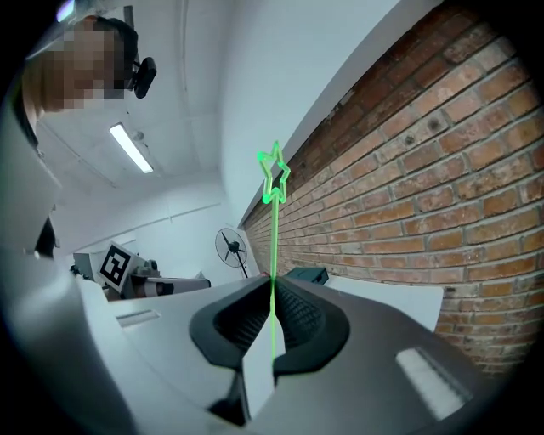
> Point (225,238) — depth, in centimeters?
226.0
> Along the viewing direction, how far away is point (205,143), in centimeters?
210.8
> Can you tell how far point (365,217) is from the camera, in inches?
16.6
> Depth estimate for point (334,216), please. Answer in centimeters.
55.7
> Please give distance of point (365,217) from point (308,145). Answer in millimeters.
416
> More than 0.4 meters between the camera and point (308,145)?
Yes.
